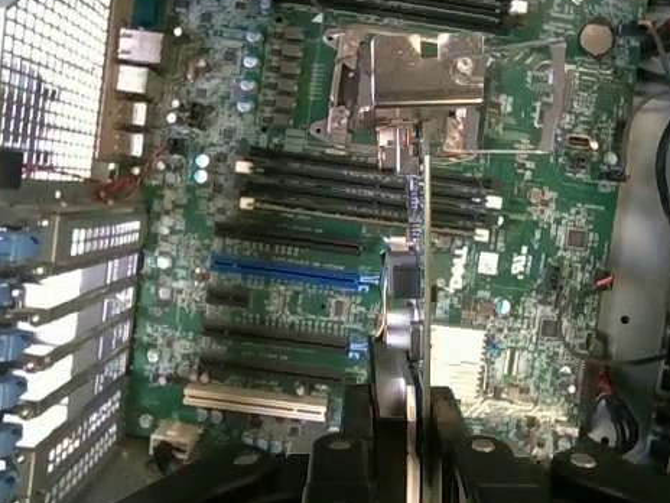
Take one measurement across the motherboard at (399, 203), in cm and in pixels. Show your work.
Real size ≈ 28.4 cm
Edges: (148, 173), (611, 229)
Apparent size = √((611 - 148)² + (229 - 173)²) = 466 px
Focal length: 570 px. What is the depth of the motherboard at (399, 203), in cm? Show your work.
Depth = focal length · real size / apparent size = 570 · 28.4 / 466 = 34.7 cm
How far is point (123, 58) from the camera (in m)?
0.31
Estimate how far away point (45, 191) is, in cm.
25.8
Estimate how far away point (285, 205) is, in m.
0.34
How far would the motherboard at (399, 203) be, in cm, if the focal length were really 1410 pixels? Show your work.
Depth = focal length · real size / apparent size = 1410 · 28.4 / 466 = 85.9 cm
